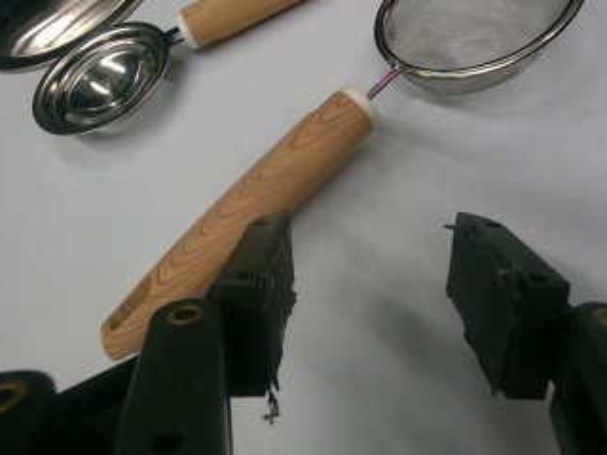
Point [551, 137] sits 0.140 m from the camera.
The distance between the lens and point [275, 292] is 0.082 m.
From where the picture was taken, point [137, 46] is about 0.210 m away.
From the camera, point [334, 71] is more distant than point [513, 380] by 0.108 m.
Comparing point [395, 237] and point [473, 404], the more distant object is point [395, 237].
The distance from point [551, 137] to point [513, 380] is 0.103 m.
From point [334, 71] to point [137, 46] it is 0.103 m.
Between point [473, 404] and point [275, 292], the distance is 0.074 m.
